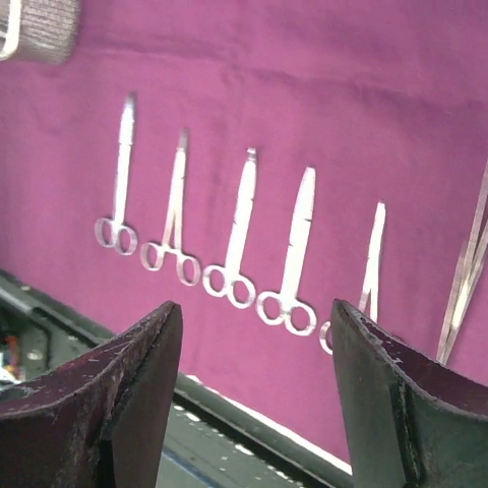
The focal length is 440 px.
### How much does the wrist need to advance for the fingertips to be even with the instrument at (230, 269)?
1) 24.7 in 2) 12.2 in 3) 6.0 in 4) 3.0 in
3)

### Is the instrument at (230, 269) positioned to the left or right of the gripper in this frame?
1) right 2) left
2)

